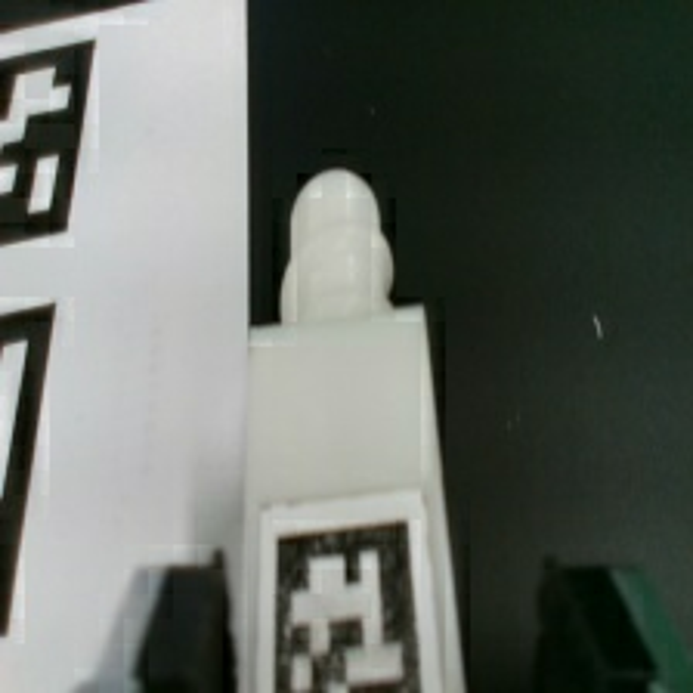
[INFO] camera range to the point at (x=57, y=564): 10 centimetres
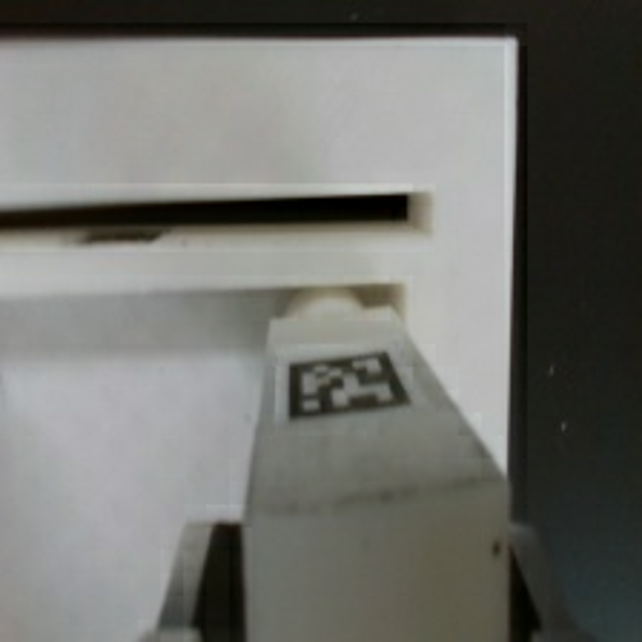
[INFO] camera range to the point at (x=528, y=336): 14 centimetres
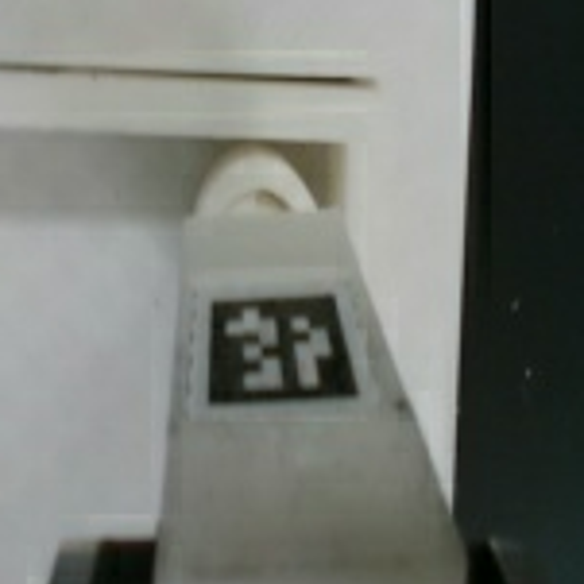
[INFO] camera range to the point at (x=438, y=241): 14 centimetres
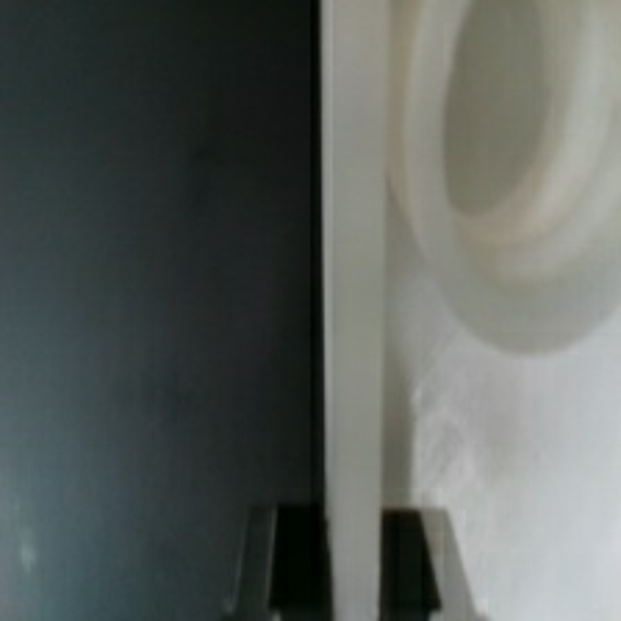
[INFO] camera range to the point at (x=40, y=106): 8 centimetres
